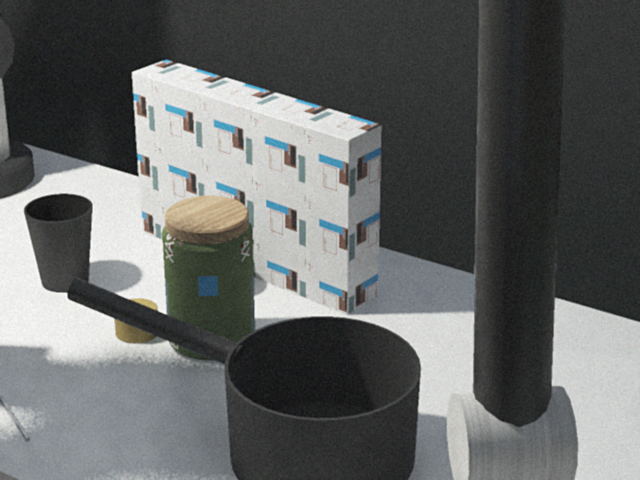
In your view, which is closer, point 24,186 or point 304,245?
point 304,245

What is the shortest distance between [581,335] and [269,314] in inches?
12.79

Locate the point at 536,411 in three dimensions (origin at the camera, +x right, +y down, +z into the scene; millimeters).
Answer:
(163, 129, 1059)

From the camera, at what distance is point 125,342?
1.434 m

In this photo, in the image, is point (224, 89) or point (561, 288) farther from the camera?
point (561, 288)

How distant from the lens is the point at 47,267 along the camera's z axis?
1.512 meters

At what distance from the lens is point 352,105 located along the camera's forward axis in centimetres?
184.5

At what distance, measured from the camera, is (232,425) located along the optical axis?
3.962 feet

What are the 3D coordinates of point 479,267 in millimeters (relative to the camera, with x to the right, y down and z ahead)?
(118, 20, 1038)

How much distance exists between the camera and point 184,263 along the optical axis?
1353 mm

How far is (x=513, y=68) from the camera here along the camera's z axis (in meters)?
0.973

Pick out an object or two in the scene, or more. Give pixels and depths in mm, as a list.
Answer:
- box (270, 170): 1481 mm
- jar (209, 267): 1350 mm

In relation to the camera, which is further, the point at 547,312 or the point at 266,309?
the point at 266,309

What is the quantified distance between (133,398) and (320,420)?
26.9cm

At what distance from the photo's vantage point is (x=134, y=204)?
1728 mm

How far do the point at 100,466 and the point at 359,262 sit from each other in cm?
37.2

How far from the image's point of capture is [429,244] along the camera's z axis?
6.109 ft

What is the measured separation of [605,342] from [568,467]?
0.389 metres
